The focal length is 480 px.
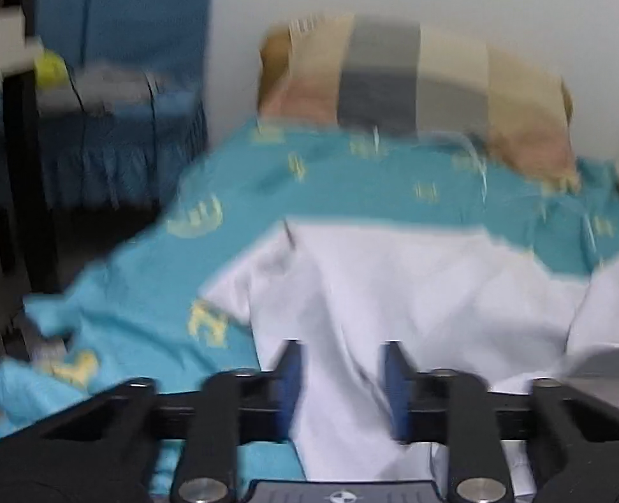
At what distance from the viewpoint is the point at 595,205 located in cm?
79.4

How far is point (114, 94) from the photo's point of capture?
928 mm

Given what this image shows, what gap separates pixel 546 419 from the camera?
0.077 metres

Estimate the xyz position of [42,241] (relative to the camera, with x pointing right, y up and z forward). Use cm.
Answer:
(-48.7, 1.6, 77.1)

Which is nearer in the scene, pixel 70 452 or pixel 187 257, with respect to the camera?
pixel 70 452

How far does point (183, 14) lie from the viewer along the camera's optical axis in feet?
3.901

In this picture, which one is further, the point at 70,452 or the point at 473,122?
the point at 473,122

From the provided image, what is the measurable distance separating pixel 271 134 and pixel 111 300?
1.786 ft

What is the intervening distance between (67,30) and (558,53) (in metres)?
1.422

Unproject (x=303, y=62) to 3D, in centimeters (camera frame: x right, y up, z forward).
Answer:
(-1.9, 44.1, 105.8)

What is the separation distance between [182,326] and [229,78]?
1083 mm

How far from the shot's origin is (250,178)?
26.36 inches

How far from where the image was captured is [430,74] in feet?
3.305

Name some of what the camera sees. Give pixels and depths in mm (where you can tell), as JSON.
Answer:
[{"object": "white garment", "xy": [402, 298]}, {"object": "teal bed sheet", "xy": [339, 182], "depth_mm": 706}]

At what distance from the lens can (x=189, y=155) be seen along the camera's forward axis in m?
1.078

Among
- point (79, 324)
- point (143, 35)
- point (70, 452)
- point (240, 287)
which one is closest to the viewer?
point (70, 452)

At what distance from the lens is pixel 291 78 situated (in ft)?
3.437

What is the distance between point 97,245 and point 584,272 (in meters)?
1.135
